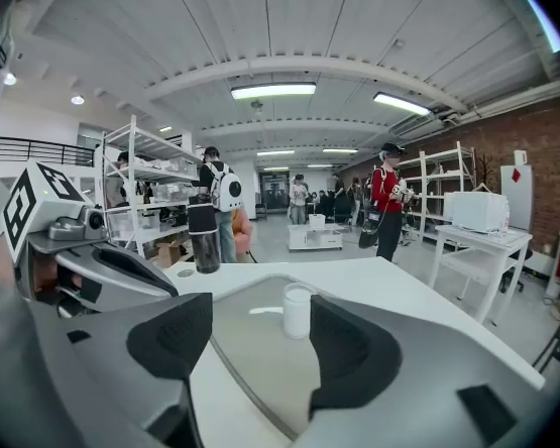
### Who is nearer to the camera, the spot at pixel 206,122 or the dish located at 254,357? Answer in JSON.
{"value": "dish located at 254,357"}

